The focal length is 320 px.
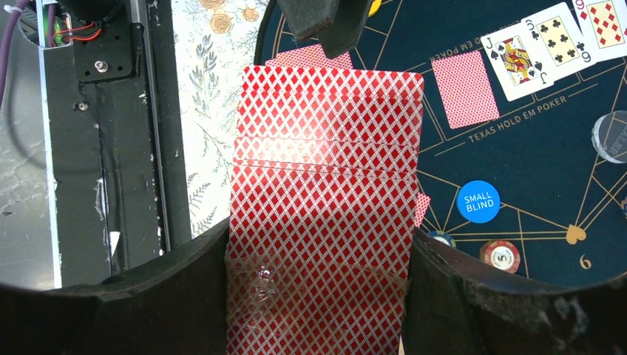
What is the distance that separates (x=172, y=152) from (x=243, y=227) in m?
0.322

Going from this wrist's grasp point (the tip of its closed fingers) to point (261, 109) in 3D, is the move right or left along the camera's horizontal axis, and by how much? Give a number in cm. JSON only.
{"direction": "left", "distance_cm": 1.9}

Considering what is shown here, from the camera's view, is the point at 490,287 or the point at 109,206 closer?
the point at 490,287

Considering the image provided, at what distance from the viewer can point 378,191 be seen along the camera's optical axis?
0.108 m

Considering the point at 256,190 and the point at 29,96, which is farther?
the point at 29,96

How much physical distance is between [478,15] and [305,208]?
0.416 metres

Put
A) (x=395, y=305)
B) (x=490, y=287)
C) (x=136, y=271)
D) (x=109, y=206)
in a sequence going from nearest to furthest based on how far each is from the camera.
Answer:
(x=490, y=287) → (x=136, y=271) → (x=395, y=305) → (x=109, y=206)

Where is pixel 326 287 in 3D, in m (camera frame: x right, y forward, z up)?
(0.003, 0.110, -0.036)

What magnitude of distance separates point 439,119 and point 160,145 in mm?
343

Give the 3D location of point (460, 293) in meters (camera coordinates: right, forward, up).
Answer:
(0.031, 0.069, -0.024)

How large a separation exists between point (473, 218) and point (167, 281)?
1.217 feet

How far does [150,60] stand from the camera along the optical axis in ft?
1.316

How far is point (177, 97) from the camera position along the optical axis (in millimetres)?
396

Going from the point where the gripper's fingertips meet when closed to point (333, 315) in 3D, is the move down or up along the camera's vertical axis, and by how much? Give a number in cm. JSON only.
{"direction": "down", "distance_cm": 2.8}

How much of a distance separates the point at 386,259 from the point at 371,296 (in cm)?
1.3

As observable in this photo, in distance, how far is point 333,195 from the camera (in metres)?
0.110

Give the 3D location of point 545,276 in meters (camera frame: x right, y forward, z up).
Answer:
(0.268, 0.370, -0.111)

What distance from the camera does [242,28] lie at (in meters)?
0.402

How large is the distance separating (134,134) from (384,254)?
38.3cm

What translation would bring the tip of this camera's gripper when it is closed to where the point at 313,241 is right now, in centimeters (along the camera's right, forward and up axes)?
(0.0, -3.9, -0.2)

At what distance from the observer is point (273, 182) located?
11.1 centimetres

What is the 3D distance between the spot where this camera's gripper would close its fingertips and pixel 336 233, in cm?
4.1

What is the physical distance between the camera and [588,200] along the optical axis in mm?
378

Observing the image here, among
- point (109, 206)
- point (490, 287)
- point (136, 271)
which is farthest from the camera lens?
point (109, 206)

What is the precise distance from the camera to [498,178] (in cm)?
38.0

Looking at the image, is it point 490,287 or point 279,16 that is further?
point 279,16

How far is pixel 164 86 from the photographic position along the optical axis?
0.398 metres
